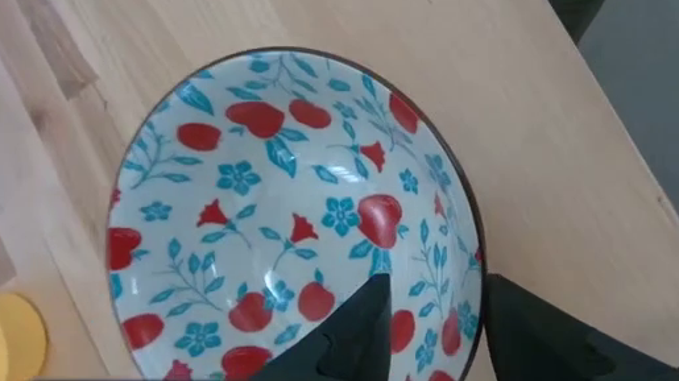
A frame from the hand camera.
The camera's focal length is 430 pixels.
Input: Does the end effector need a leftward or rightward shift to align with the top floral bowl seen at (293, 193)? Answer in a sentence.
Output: With respect to the fingers, the top floral bowl is located on the left.
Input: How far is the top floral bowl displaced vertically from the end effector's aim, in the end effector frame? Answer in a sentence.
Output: Viewed through the wrist-mounted camera, the top floral bowl is displaced vertically from the gripper's boresight by 0.8 cm up.
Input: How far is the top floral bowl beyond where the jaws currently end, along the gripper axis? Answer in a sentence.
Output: The approach-axis offset between the TCP and the top floral bowl is 5.5 cm.
